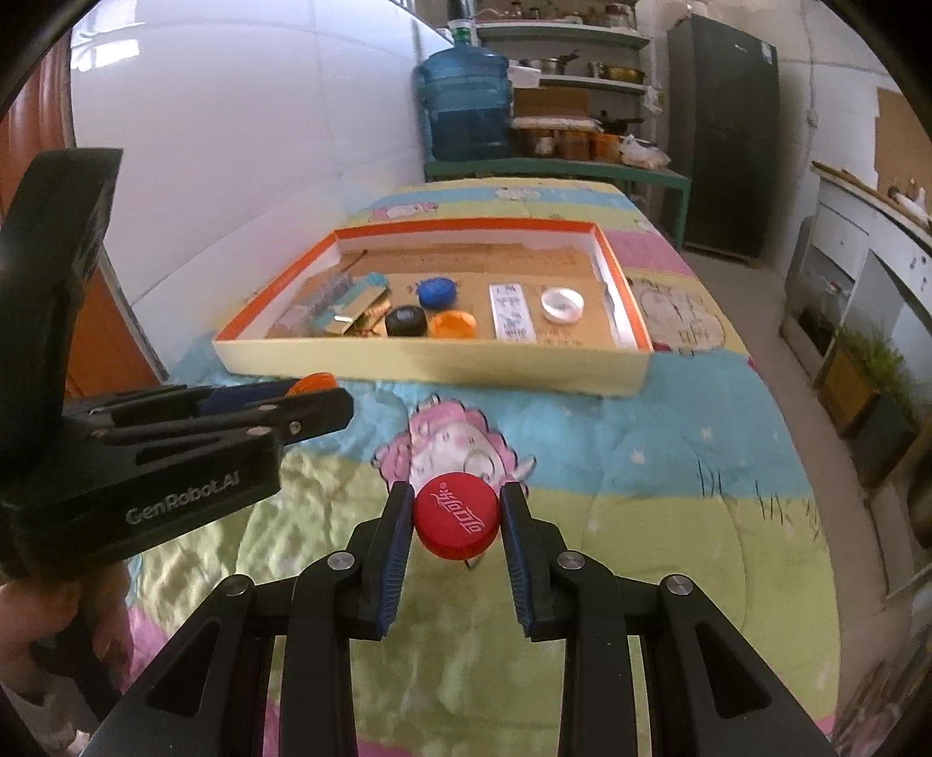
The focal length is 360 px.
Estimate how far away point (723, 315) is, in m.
0.250
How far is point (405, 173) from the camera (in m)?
0.794
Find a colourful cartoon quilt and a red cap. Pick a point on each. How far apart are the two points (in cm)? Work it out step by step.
Colourful cartoon quilt: pixel (670, 484), depth ≈ 15.0 cm
Red cap: pixel (456, 517), depth ≈ 11.0 cm
Difference across the image ≈ 10.3 cm
Depth difference = 15.0 − 11.0 = 4.0 cm
Total distance = √(difference across the image² + depth difference²) = √(10.3² + 4.0²) = 11.0 cm
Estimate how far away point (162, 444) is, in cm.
6.6
